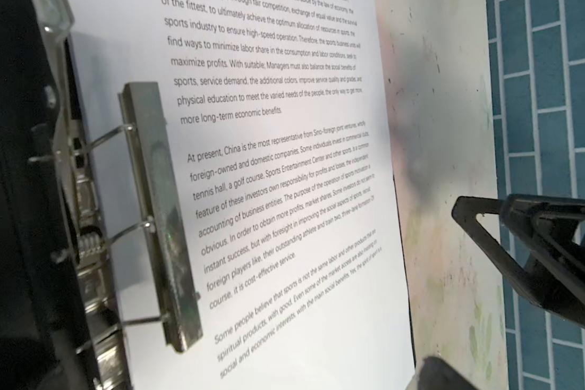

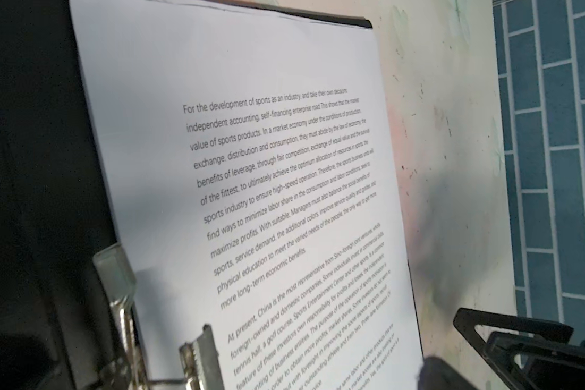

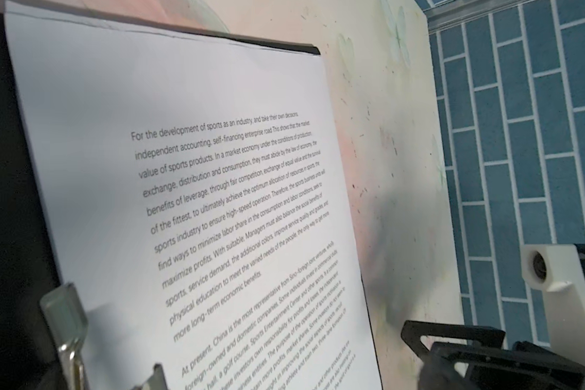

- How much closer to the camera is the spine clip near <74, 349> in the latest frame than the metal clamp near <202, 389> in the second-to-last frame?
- 30 millimetres.
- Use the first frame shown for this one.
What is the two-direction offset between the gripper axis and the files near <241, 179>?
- Right: 2 millimetres, up: 14 millimetres.
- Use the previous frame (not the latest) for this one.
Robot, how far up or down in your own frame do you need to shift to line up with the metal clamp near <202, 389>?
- Down: 41 millimetres.
